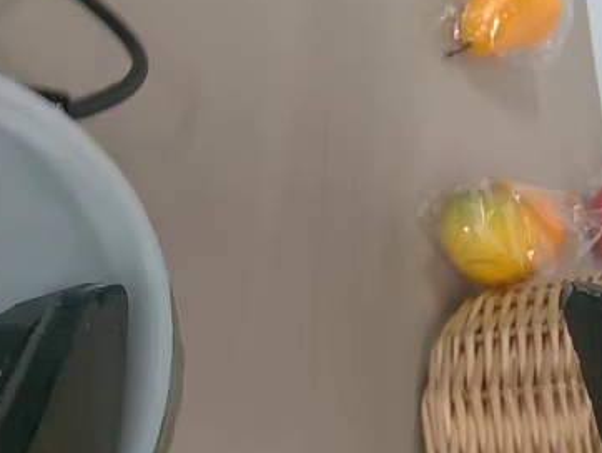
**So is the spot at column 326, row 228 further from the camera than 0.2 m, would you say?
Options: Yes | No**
Yes

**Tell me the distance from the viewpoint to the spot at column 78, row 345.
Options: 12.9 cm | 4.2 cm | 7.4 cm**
7.4 cm

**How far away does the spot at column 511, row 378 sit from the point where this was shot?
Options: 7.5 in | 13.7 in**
13.7 in

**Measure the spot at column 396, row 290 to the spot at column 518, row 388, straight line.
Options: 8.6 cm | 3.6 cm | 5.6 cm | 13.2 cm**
8.6 cm

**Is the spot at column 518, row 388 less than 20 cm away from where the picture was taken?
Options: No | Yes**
No

